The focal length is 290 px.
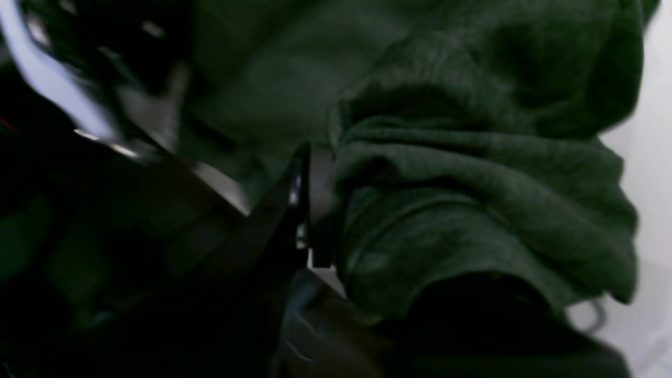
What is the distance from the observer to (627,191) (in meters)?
0.132

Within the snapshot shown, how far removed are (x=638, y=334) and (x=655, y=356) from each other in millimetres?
15

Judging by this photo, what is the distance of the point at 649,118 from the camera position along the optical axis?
12.2 cm

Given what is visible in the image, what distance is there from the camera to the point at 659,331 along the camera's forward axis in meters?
0.141

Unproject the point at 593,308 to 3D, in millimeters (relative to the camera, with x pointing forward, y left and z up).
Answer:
(149, -135, -63)

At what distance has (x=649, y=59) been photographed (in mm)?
115

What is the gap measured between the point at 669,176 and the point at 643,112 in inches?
1.23

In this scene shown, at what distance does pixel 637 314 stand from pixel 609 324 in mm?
13

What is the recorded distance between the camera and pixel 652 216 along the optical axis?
0.430 feet

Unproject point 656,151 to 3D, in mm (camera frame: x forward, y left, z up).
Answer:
(124, -140, 16)

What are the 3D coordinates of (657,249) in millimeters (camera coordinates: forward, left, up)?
(134, -152, -28)

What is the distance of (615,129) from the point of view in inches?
5.00

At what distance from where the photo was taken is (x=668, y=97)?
0.384 feet

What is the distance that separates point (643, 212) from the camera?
0.132 m

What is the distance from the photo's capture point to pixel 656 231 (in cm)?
13.2

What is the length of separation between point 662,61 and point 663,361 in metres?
0.149
